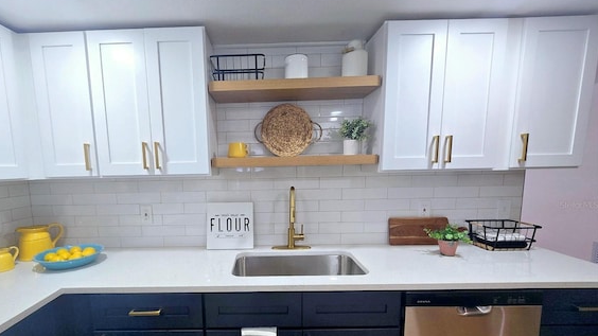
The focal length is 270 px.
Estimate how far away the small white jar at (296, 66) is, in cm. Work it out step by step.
Endpoints: (296, 53), (296, 78)
Physical span ≈ 14.7 cm
Span in the image = 78 − 53 = 25 px
Distance = focal length × physical span ÷ span in the image = 270 × 14.7 ÷ 25 = 158.8 cm
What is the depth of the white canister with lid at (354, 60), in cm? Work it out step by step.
Endpoints: (354, 39), (354, 76)
Physical span ≈ 21.6 cm
Span in the image = 76 − 39 = 37 px
Distance = focal length × physical span ÷ span in the image = 270 × 21.6 ÷ 37 = 157.6 cm
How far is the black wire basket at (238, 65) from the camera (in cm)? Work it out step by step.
Endpoints: (211, 67), (266, 66)
Physical span ≈ 35.0 cm
Span in the image = √((266 − 211)² + (67 − 66)²) = 55 px
Distance = focal length × physical span ÷ span in the image = 270 × 35.0 ÷ 55 = 171.8 cm
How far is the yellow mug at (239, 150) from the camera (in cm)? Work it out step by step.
Endpoints: (227, 150), (248, 150)
Physical span ≈ 12.9 cm
Span in the image = 248 − 227 = 21 px
Distance = focal length × physical span ÷ span in the image = 270 × 12.9 ÷ 21 = 165.9 cm
